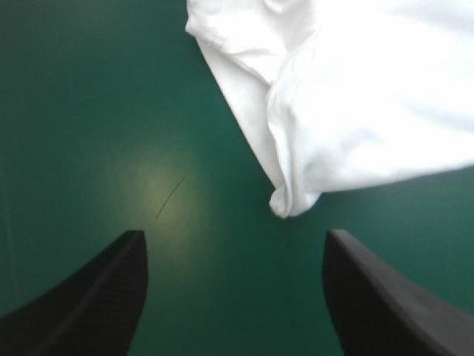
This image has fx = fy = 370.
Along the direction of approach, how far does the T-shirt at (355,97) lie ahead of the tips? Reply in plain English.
Around 8.6 centimeters forward.

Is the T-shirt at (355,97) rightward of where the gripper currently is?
Yes.

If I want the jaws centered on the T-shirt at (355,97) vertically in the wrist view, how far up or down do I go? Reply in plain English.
3.5 centimeters up.

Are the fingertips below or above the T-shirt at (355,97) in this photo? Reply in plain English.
The fingertips appear below the T-shirt at (355,97) in the photo.

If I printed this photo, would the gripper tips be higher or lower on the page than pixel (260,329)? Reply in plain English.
The gripper tips are higher in the photo.

